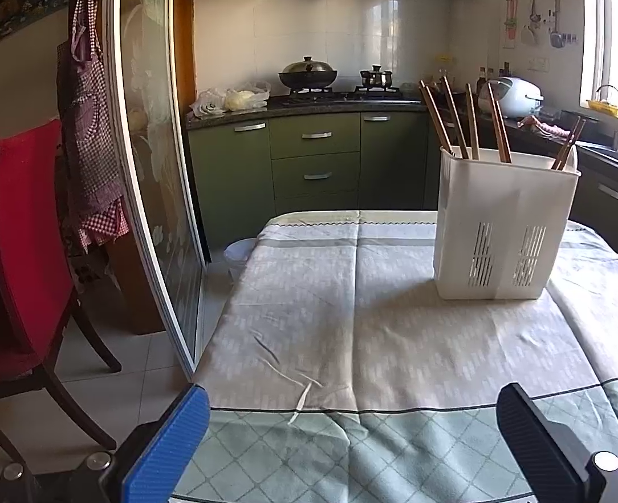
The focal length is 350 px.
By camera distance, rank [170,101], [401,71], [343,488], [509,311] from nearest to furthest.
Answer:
[343,488] < [509,311] < [170,101] < [401,71]

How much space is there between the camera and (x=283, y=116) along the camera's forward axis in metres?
1.65

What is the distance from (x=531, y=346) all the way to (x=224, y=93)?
186.8cm

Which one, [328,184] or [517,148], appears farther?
[328,184]

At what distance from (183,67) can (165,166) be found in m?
0.97

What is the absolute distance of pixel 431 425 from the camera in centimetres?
22.5

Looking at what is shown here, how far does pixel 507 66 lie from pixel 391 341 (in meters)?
2.03

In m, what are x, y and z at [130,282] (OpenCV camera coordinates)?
(-0.739, 0.107, 1.309)

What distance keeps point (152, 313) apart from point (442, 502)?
1.44 metres

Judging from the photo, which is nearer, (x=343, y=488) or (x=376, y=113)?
(x=343, y=488)

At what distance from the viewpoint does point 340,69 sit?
206.3 cm

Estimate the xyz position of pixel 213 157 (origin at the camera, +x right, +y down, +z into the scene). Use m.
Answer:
(-0.482, -0.471, 1.673)

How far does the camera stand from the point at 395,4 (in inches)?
74.72

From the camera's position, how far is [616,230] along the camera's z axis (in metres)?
0.74

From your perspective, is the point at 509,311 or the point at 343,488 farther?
the point at 509,311

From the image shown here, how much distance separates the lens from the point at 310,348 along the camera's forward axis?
1.029ft

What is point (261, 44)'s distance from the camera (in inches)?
75.32

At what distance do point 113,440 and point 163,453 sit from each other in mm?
1197

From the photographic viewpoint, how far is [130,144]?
782mm

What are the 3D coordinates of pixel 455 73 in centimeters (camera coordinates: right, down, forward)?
(96.7, -127.8, 207.8)

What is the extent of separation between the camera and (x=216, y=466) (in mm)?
211

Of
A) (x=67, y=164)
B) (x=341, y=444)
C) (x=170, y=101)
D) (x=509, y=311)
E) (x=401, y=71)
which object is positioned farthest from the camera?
(x=401, y=71)
